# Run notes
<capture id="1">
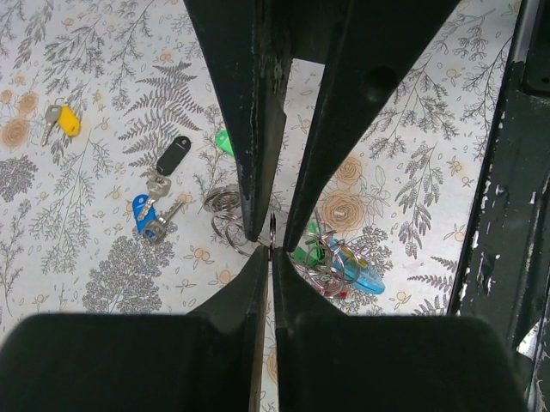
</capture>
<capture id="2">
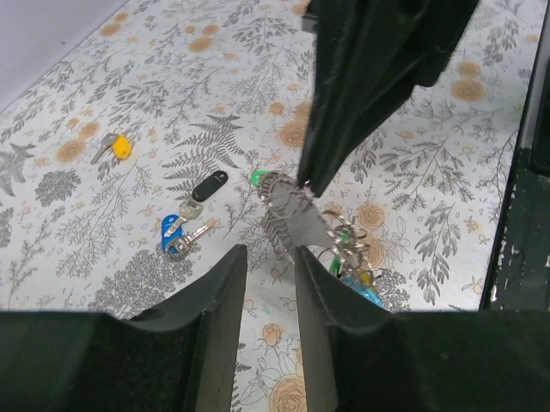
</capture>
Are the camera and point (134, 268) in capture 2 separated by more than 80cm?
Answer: no
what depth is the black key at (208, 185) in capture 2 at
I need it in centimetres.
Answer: about 38.7cm
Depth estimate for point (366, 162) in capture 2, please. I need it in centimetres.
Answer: about 37.7cm
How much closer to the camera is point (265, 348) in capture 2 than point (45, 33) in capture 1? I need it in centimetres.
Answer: 14.2cm
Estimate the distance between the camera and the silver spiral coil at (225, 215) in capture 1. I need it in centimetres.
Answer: about 33.1cm
